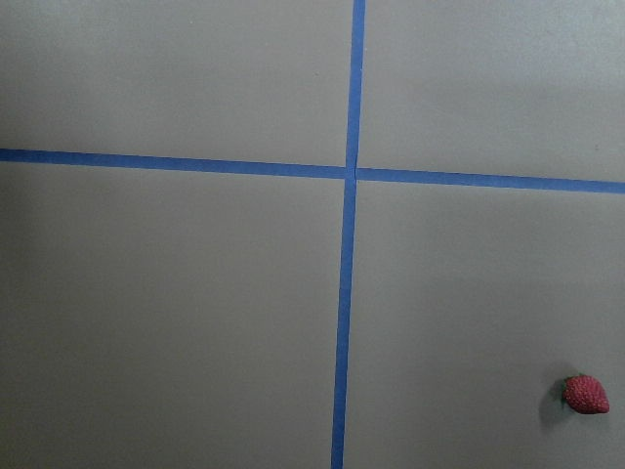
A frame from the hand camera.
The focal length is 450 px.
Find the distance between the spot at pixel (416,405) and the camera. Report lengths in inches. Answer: 15 inches
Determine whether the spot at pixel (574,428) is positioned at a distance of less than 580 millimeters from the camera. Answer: Yep
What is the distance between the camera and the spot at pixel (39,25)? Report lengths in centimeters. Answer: 36 centimeters
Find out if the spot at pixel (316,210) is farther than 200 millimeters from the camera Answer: Yep
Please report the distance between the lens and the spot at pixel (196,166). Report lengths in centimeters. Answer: 37 centimeters
